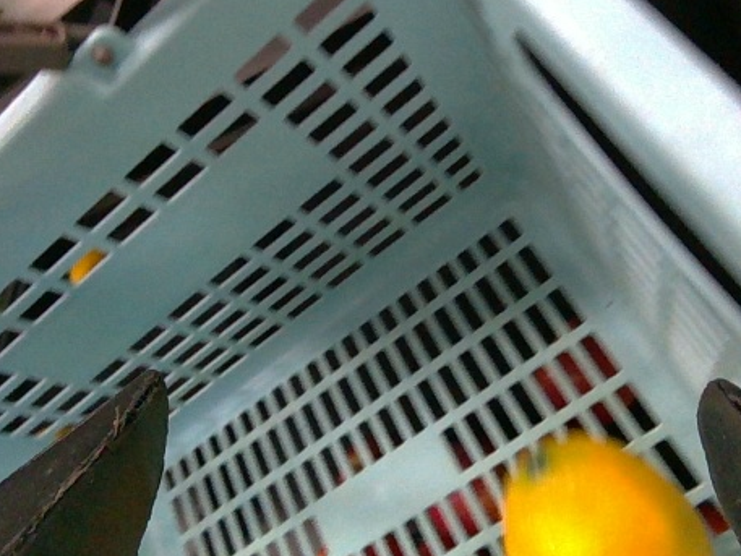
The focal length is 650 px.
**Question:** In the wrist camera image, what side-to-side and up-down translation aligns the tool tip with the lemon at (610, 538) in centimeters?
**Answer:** right 7.4 and down 13.1

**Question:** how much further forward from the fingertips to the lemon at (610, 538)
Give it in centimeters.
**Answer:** 7.1

